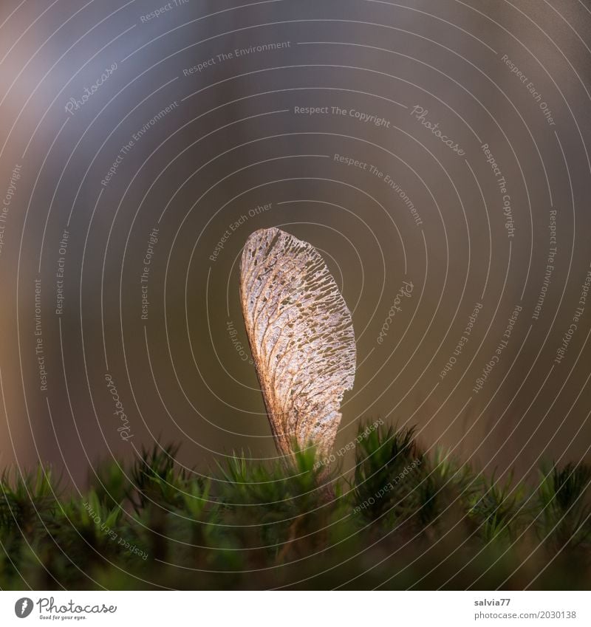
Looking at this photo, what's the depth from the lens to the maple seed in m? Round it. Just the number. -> 0.12
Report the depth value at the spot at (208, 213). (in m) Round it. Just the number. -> 0.12
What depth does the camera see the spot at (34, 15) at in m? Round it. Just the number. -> 0.12
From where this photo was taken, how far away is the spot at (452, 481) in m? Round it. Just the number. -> 0.12
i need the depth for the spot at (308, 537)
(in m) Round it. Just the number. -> 0.11
